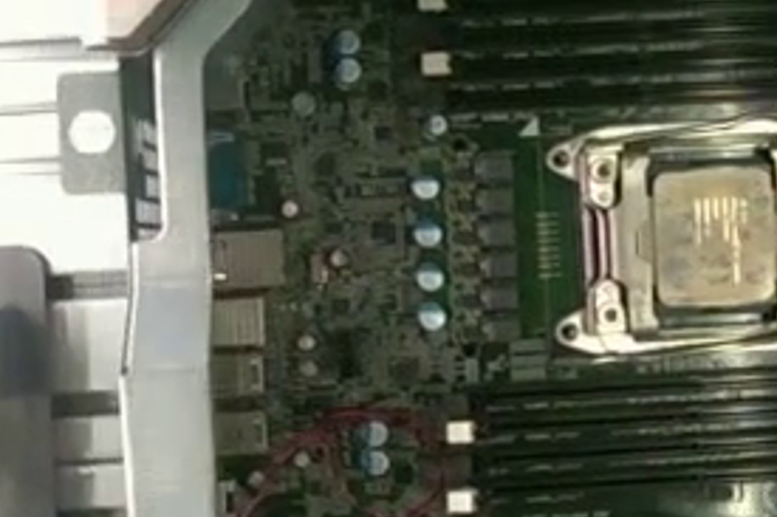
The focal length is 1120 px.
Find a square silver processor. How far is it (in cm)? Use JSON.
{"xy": [710, 224], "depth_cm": 35.6}
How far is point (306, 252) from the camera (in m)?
0.36
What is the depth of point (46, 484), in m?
0.37
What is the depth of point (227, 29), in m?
0.22
